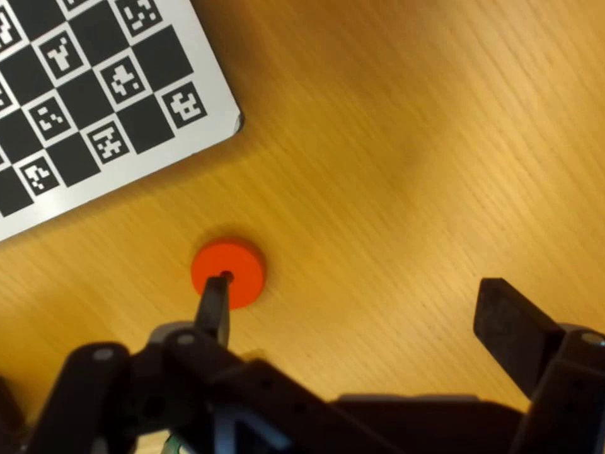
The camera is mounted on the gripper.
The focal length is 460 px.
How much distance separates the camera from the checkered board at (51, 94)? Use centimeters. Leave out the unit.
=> 19.5
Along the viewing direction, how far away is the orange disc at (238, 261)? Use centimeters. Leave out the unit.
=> 22.3
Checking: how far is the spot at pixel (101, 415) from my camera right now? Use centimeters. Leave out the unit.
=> 8.5
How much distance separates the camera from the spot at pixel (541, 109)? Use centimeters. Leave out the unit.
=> 20.8
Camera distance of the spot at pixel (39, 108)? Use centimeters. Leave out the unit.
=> 19.8
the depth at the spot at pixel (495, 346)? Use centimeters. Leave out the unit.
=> 15.2
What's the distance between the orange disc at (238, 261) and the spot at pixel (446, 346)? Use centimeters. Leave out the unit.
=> 11.6
